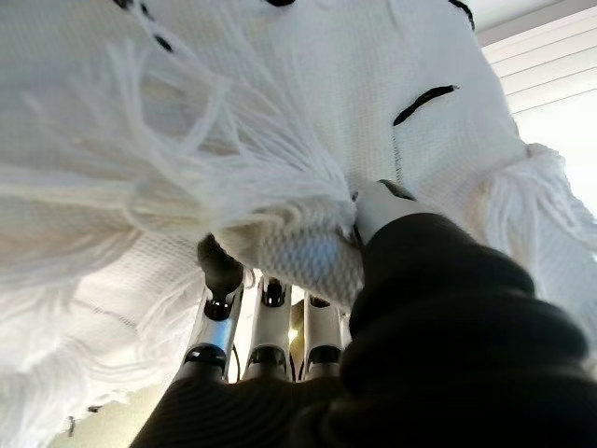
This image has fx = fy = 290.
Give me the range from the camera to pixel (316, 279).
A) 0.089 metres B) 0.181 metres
A

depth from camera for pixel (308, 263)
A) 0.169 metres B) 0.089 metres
B

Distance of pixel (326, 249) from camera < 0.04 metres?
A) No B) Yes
A

